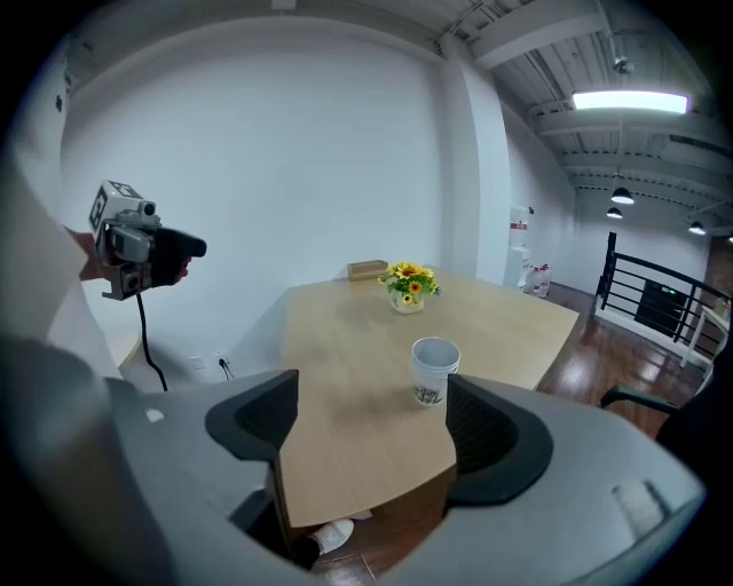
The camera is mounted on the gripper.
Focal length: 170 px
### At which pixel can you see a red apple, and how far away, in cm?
I don't see any red apple in this image.

